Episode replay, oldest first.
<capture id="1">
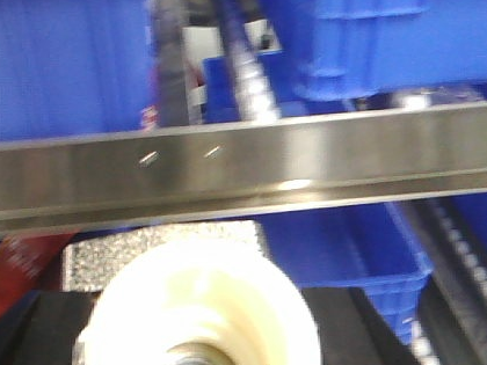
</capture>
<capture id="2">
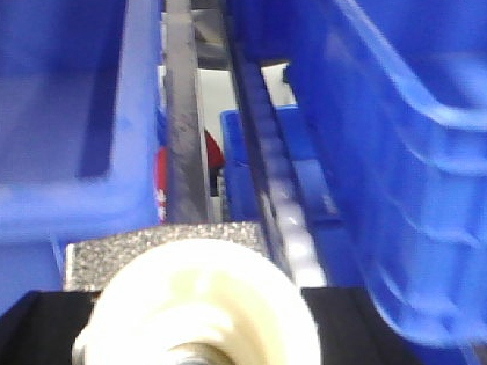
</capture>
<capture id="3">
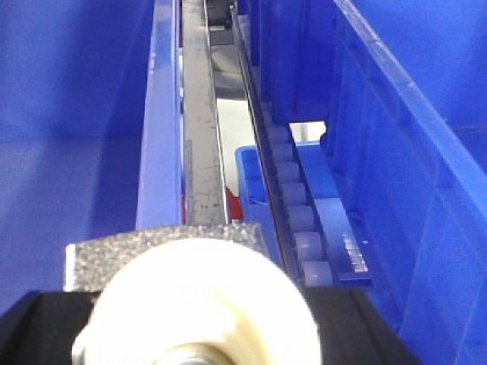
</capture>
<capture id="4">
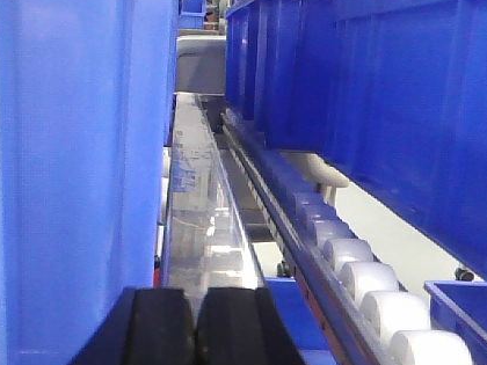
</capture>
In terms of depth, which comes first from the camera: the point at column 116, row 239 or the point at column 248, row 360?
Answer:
the point at column 248, row 360
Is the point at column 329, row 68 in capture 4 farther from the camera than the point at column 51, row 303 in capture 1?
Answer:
yes
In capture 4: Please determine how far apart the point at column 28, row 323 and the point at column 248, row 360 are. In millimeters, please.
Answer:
122 millimetres
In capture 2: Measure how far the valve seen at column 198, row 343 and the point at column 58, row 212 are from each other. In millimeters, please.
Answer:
163 millimetres
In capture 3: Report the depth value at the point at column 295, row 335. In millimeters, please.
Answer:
87 millimetres
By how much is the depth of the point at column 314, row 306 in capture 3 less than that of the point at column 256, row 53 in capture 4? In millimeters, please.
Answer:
585 millimetres
